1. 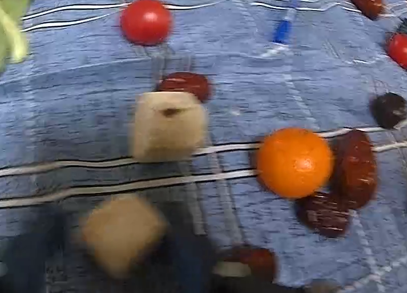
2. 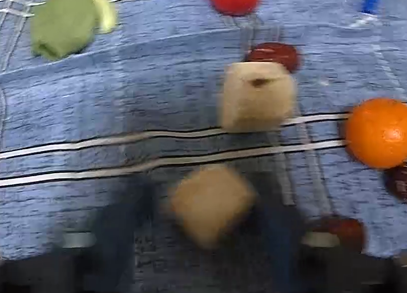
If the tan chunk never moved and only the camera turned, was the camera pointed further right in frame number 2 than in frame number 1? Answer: no
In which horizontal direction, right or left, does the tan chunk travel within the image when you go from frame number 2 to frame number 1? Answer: left
